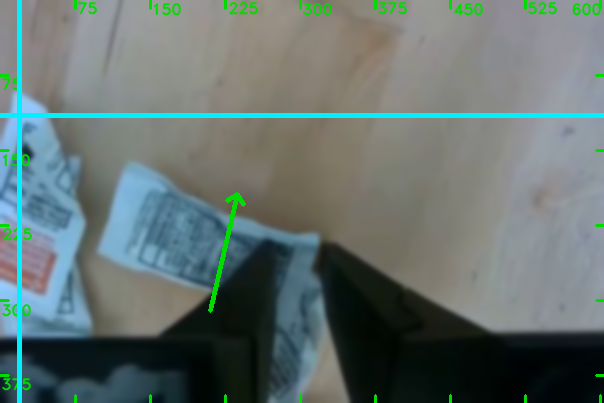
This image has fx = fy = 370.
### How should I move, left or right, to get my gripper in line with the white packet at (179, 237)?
Left.

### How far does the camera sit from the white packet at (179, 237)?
10.5 cm.

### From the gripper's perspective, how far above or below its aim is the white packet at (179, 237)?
Up: 0.9 cm.

